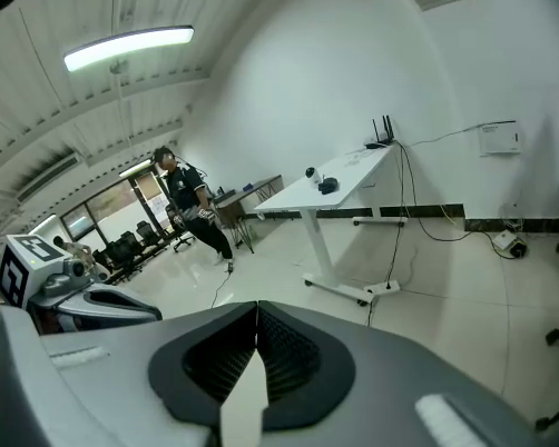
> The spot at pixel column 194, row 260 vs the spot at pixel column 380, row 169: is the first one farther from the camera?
yes
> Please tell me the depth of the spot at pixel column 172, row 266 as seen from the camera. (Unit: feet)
~9.4 feet
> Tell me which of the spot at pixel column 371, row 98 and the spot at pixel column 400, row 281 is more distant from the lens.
the spot at pixel column 371, row 98
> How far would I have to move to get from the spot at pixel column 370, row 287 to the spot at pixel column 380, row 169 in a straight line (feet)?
~3.4 feet
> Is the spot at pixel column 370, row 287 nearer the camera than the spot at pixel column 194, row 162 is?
yes
